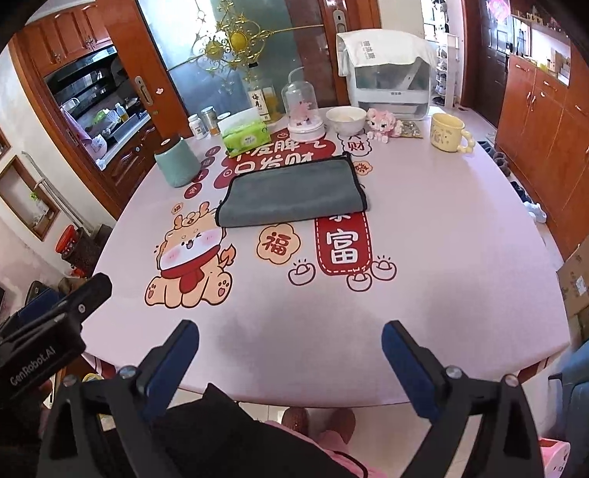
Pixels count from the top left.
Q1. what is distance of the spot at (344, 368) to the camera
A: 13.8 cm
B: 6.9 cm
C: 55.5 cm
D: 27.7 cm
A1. D

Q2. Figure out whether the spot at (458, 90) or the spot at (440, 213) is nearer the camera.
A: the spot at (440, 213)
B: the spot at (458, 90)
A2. A

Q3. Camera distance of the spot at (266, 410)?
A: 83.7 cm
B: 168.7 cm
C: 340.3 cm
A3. A

